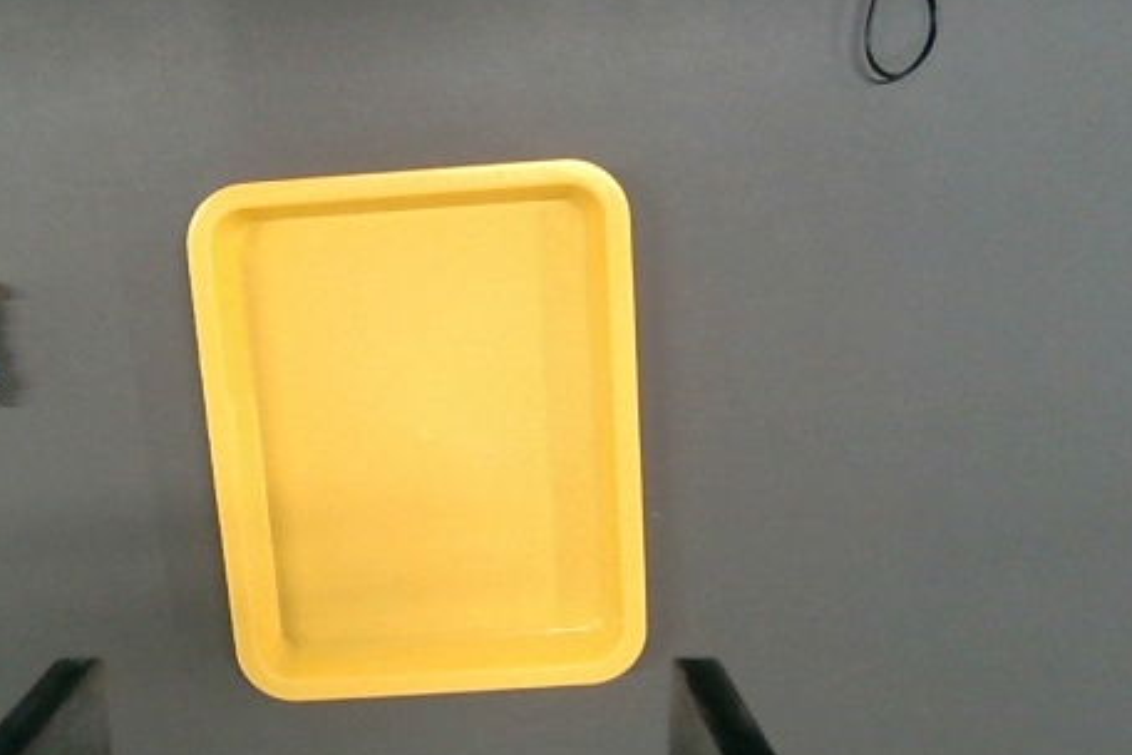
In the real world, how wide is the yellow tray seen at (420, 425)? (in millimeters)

268mm

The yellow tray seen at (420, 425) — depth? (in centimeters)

62.3cm

